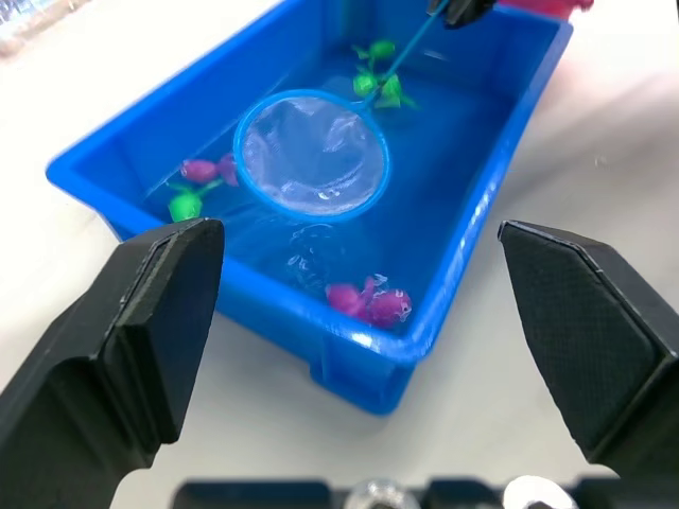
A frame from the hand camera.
> Which is farther from the spot the photo was taken from, the green fish at (185, 205) or the surface at (307, 319)?
(a) the surface at (307, 319) (b) the green fish at (185, 205)
(b)
> Which is farther from the spot the photo was taken from, the surface at (166, 375) or the surface at (104, 170)?
(a) the surface at (166, 375) (b) the surface at (104, 170)
(b)
> Which is farther from the spot the photo was taken from, the surface at (525, 291) or the surface at (179, 422)?
(a) the surface at (179, 422) (b) the surface at (525, 291)
(b)
> Which is farther from the spot the photo was taken from, the surface at (587, 92) or the surface at (364, 384)?
(a) the surface at (364, 384) (b) the surface at (587, 92)
(b)
> Kindly provide the distance between the green fish at (185, 205) and the surface at (525, 291).
(a) 2.0 inches (b) 7.7 inches (c) 3.1 inches (d) 4.9 inches
(b)
